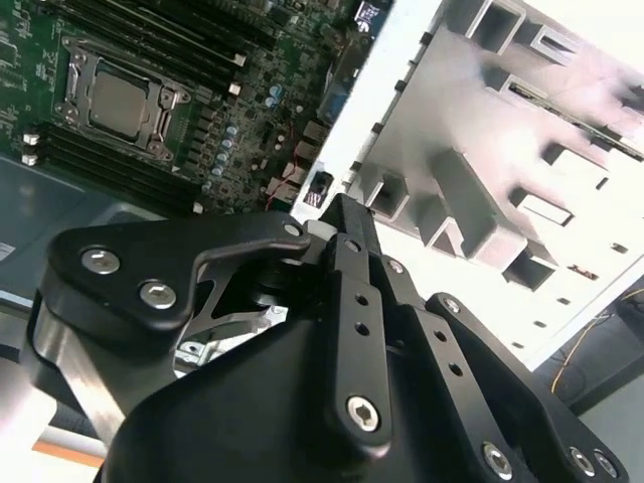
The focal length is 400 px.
Operator: What's the distance from my viewpoint to the spot at pixel (77,396)? No need to be exact.
Robot: Looks like 75 mm.
Operator: How far away from the viewer does the spot at pixel (602,237) sit? No need to be exact.
Robot: Roughly 401 mm.
Operator: How much distance separates the camera from the spot at pixel (531,184)? No need to be exact.
Robot: The spot at pixel (531,184) sits about 365 mm away.
